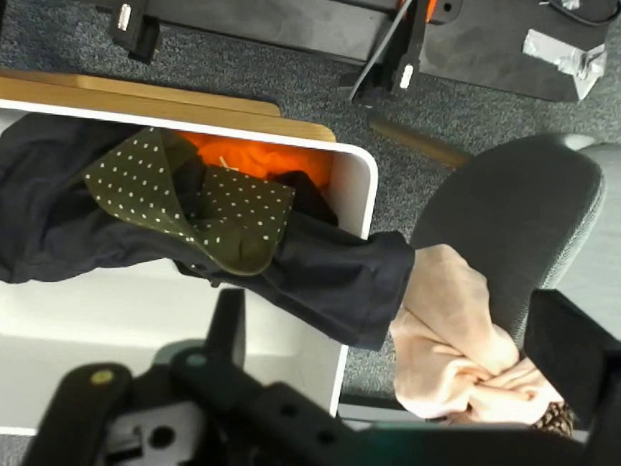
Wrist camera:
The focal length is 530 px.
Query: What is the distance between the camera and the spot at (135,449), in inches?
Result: 4.3
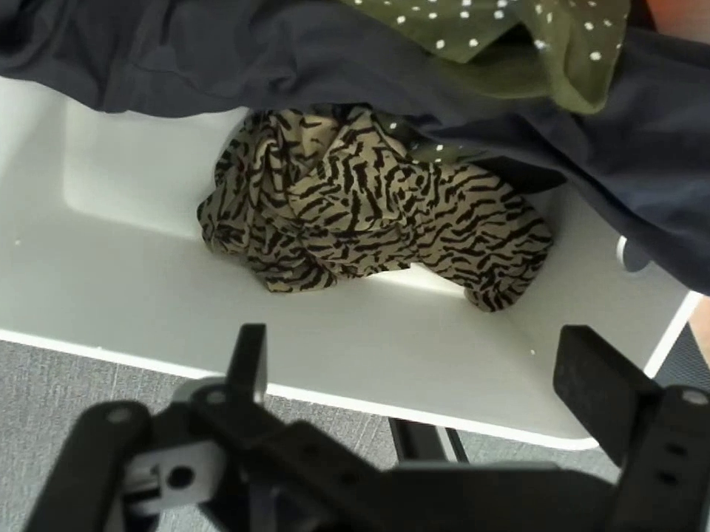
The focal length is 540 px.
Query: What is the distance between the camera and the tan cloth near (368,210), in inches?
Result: 13.4
